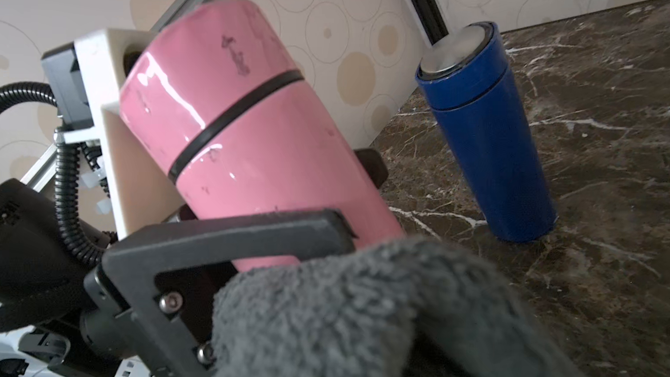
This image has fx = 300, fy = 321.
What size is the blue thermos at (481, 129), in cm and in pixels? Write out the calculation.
Physical span ≈ 22.4 cm
Edge pixels: (450, 34), (518, 242)
Apparent span = √((518 − 450)² + (242 − 34)²) = 219 px
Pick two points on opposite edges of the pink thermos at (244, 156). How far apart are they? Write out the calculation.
Physical span ≈ 5.7 cm
Edge pixels: (183, 198), (323, 105)
Apparent span = √((323 − 183)² + (198 − 105)²) = 168 px
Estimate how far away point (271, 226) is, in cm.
8.0
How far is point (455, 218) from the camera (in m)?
0.416
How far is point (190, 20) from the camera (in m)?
0.085
